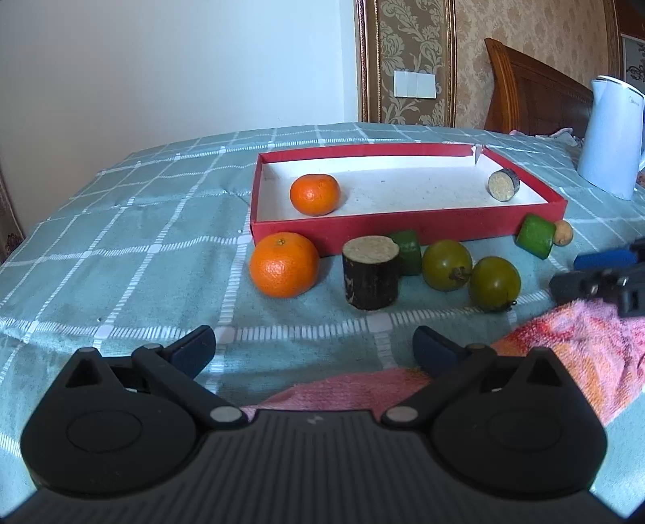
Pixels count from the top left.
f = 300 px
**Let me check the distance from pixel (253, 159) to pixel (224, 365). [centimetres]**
They're about 37.0 cm apart.

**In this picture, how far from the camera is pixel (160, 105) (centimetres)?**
About 71.6 cm from the camera.

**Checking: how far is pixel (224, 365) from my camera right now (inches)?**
Maybe 5.9 in.

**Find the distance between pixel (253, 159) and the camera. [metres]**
Roughly 0.451 m from the viewpoint.

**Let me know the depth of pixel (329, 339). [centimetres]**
It's roughly 16.2 cm from the lens.

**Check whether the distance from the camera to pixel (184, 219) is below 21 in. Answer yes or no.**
Yes

